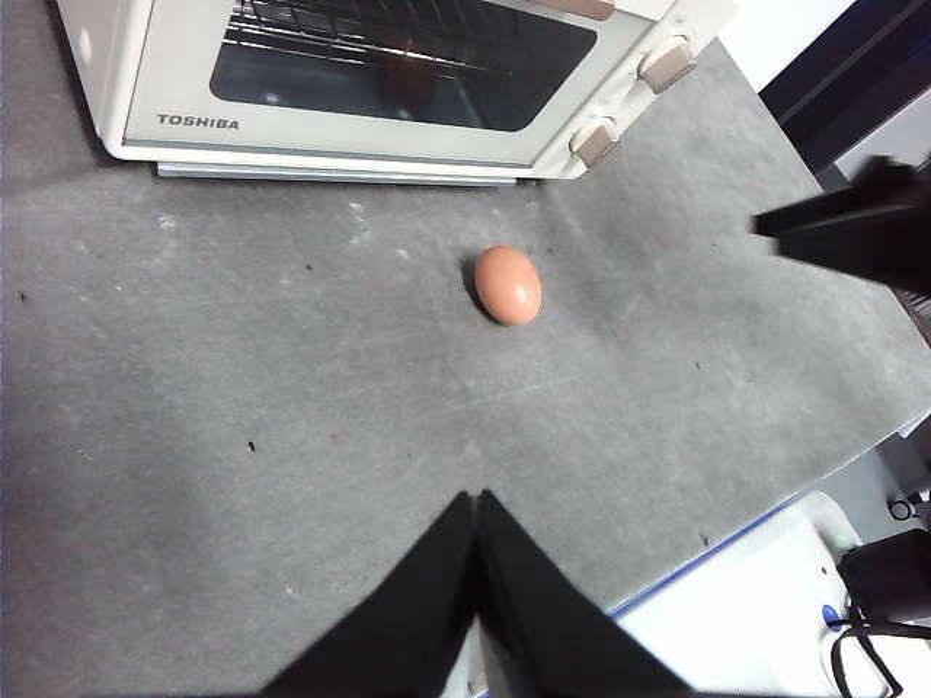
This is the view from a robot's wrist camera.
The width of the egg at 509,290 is 4.7cm.
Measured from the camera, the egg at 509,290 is 45.4cm away.
